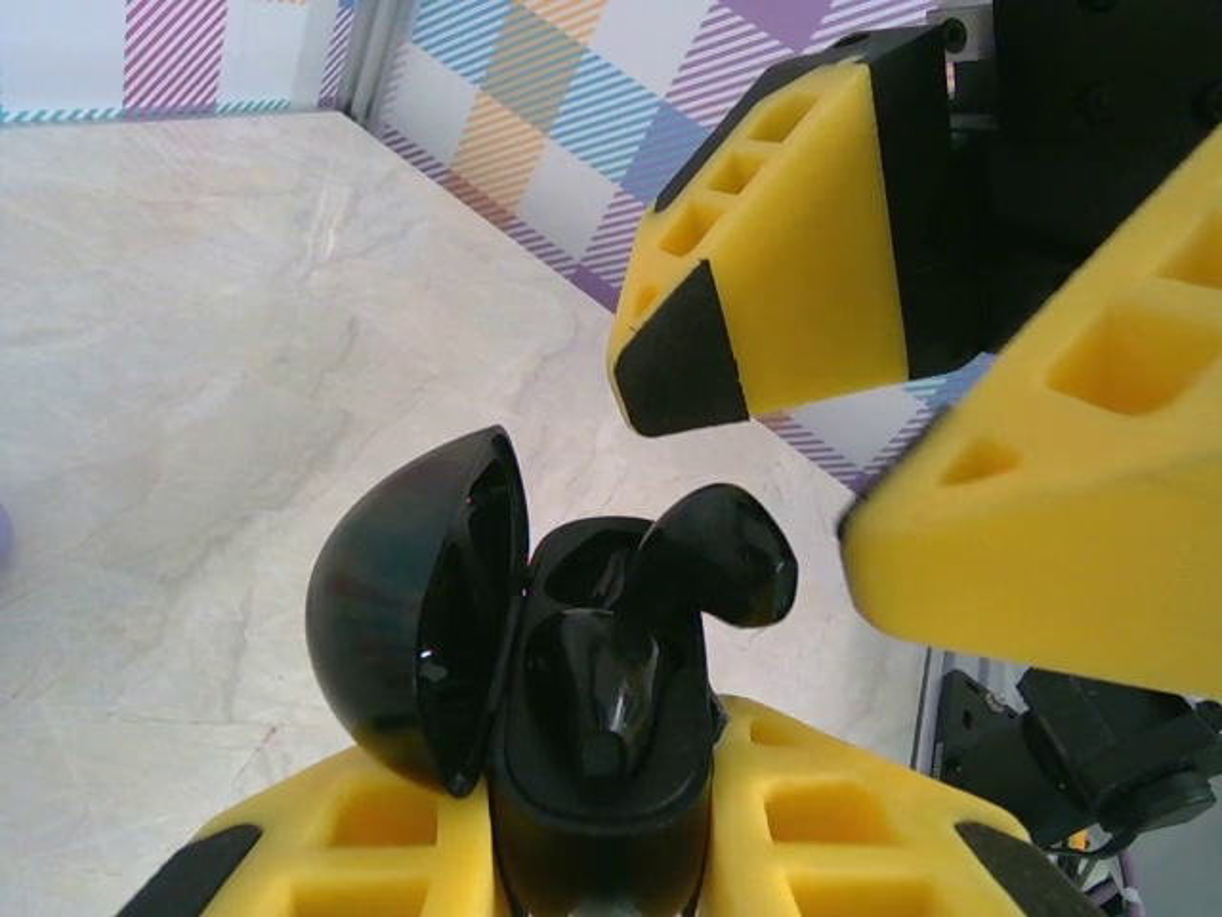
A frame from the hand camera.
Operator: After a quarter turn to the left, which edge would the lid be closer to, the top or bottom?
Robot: bottom
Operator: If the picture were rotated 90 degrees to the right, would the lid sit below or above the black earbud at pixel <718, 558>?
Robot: above
